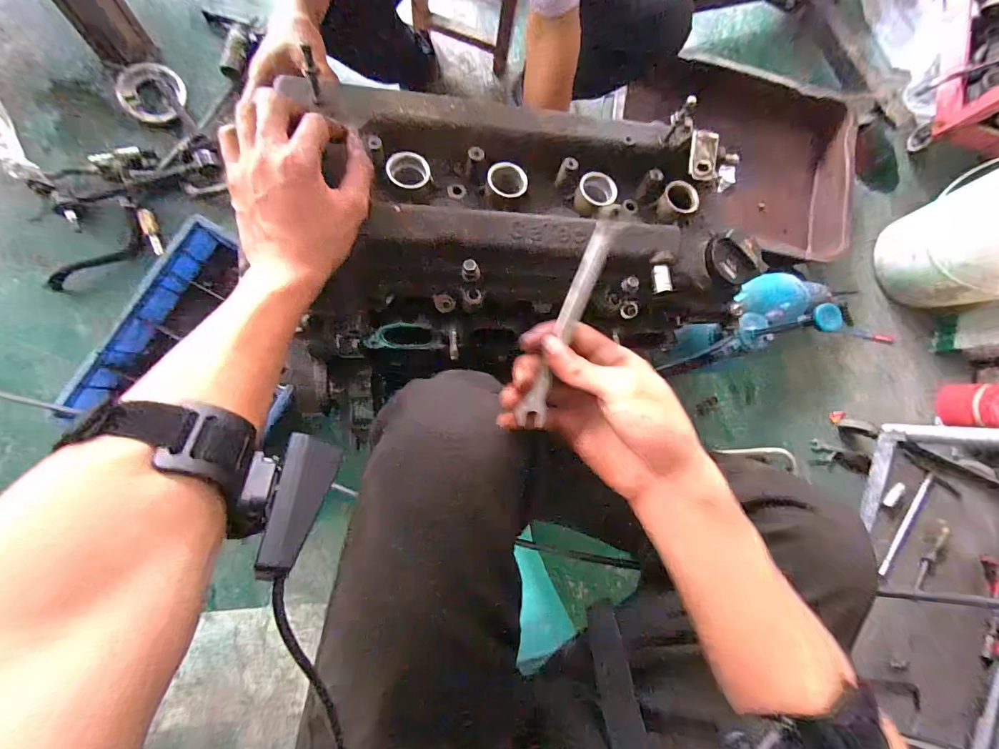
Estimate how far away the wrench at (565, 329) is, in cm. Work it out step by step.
Opposite edges: (611, 206), (526, 428)
True size across the line of sight ≈ 15.6 cm
Apparent size = sqrt((611 - 526)^2 + (428 - 206)^2) = 238 px
Focal length ≈ 420 px
Depth = focal length * true size / apparent size = 420 * 15.6 / 238 = 27.5 cm
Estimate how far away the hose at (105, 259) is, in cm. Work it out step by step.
Opposite edges: (51, 290), (138, 209)
True size across the line of sight ≈ 23.1 cm
Apparent size = sqrt((138 - 51)^2 + (290 - 209)^2) = 119 px
Depth = focal length * true size / apparent size = 420 * 23.1 / 119 = 81.5 cm
